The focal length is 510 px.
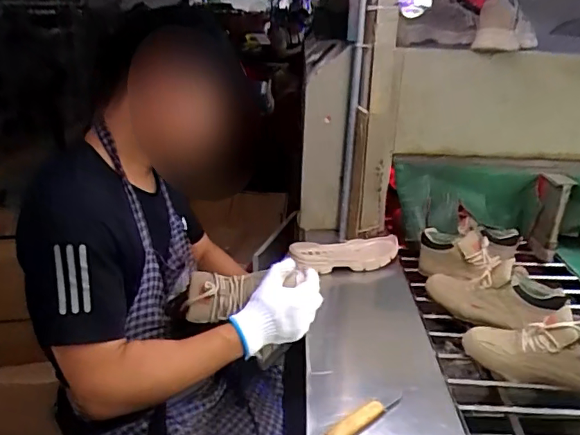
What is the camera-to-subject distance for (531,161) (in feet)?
4.78

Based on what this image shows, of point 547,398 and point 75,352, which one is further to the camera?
point 547,398

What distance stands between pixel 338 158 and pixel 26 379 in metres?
1.19

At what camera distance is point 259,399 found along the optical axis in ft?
3.29

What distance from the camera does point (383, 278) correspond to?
1.28 meters

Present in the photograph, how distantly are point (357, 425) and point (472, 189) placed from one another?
899 millimetres

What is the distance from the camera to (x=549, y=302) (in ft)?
3.42

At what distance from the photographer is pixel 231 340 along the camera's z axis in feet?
2.55

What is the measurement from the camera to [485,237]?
1302 mm

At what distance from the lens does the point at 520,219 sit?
1507 millimetres

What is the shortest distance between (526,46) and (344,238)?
2.358ft

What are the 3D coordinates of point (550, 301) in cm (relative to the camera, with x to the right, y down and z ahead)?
(52.9, 17.1, 104.0)

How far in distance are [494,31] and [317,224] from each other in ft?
2.27

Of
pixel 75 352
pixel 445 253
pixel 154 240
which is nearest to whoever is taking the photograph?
pixel 75 352

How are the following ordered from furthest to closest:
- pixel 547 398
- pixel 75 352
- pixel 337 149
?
pixel 337 149, pixel 547 398, pixel 75 352

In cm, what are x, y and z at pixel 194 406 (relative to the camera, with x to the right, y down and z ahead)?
(-17.6, 34.7, 94.1)

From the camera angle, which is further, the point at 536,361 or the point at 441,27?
the point at 441,27

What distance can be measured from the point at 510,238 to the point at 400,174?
0.34 m

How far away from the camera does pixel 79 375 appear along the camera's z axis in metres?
0.71

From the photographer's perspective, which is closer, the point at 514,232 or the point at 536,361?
the point at 536,361

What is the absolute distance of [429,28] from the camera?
142.1 centimetres

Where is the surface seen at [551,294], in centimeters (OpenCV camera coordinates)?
(53.2, 15.7, 104.3)

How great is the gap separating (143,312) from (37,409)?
3.442ft
